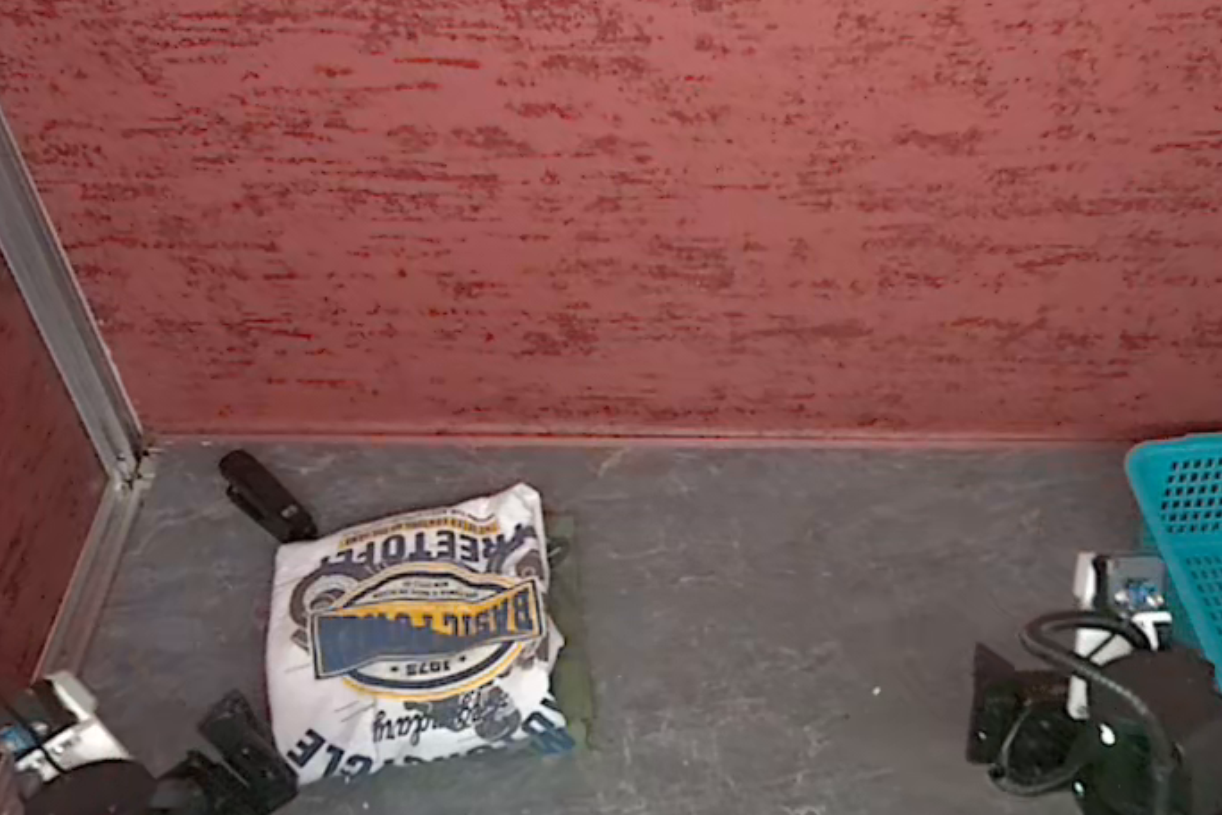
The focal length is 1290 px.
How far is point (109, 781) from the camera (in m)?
0.610
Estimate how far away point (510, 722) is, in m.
0.970
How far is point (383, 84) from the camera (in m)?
0.981
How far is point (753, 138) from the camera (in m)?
1.013
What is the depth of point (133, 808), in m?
0.593
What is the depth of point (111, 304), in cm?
115.5
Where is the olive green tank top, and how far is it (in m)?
(560, 535), 1.132 m
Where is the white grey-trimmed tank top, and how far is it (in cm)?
(399, 635), 99.5 cm
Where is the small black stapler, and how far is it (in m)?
(249, 487), 1.163 m
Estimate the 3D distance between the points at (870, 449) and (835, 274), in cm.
19.8
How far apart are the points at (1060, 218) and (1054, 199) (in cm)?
2.0
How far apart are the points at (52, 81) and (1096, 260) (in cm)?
85.2
